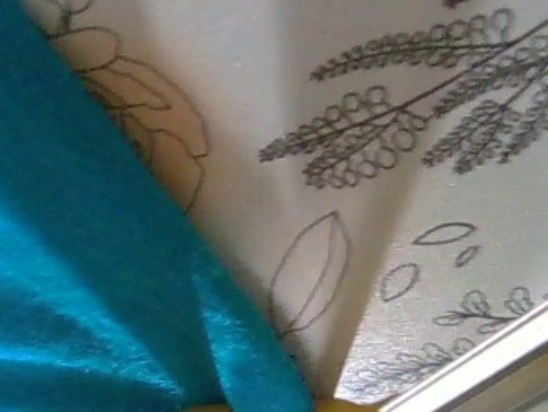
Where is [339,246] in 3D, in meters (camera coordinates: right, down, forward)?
(0.008, 0.005, 0.072)

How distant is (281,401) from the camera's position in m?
0.09

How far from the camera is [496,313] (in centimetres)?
7.9

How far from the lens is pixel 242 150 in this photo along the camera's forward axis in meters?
0.06

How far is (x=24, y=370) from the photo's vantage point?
83 mm

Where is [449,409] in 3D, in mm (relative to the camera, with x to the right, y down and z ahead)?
(34, 39, 120)

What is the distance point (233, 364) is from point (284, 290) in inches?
0.52

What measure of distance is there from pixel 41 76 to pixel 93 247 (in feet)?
0.07

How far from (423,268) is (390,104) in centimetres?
2.3

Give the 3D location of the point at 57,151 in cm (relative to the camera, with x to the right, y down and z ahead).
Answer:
(-2.2, -0.5, 6.1)

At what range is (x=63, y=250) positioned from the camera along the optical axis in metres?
0.07

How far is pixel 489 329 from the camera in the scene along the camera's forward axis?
0.08m

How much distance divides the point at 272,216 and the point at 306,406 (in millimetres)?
33

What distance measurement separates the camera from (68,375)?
0.08m

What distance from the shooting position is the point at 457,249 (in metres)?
0.07

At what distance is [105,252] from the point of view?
6.9 cm
